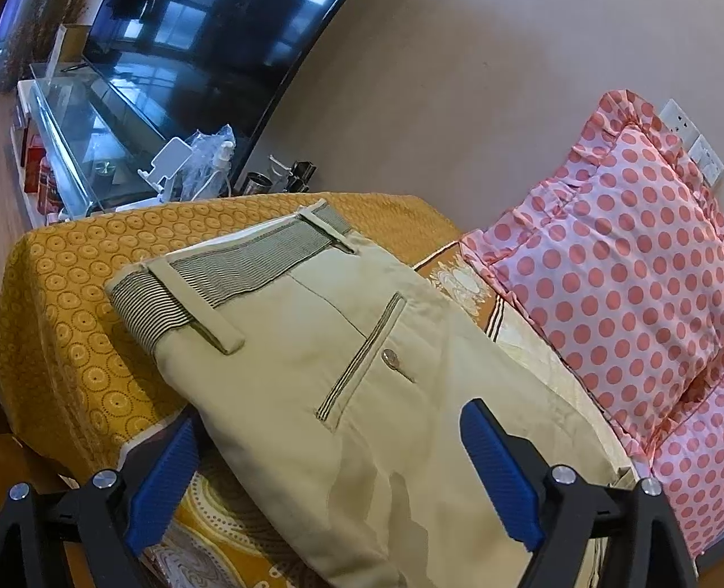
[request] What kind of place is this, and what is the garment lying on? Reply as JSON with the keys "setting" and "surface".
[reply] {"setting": "a room in a home, with a bed and a large dark screen", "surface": "a bed with a mustard patterned cover"}
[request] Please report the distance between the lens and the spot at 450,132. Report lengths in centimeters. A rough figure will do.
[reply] 57 cm
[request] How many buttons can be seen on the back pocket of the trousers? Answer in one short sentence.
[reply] There is one button on the back pocket.
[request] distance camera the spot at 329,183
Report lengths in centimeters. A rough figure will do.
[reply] 70 cm
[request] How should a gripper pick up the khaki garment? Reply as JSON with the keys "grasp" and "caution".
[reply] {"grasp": "pinch a fold of the fabric at the waistband and lift slowly", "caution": "avoid catching the cover underneath or pulling on the belt loops"}
